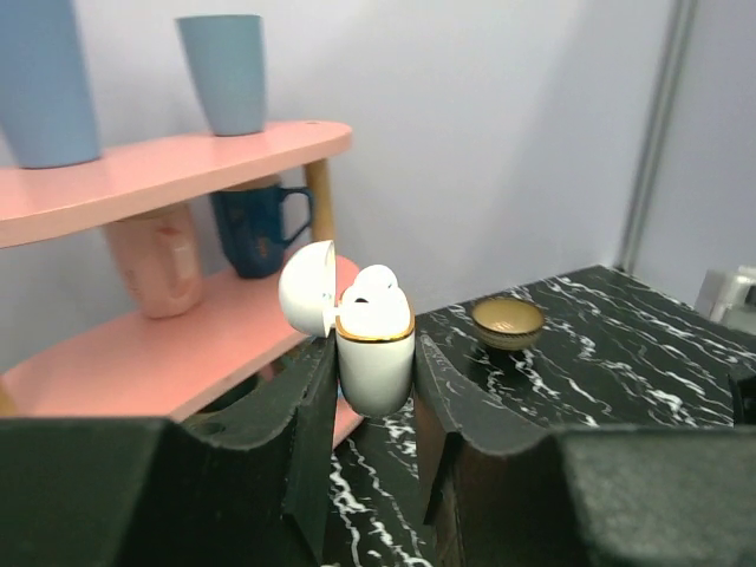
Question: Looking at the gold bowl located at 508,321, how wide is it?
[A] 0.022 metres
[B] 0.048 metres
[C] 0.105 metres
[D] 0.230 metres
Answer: C

